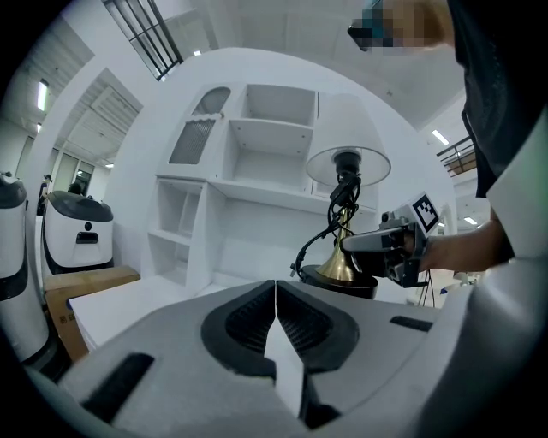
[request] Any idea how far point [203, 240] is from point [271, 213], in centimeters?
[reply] About 36.6 cm apart.
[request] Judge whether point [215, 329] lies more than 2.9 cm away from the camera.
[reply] Yes.
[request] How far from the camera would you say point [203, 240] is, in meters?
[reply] Estimated at 0.501 m.
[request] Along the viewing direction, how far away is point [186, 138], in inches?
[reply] It's 19.0 in away.
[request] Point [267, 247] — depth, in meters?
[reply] Approximately 0.676 m.
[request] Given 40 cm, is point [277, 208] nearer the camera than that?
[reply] No.
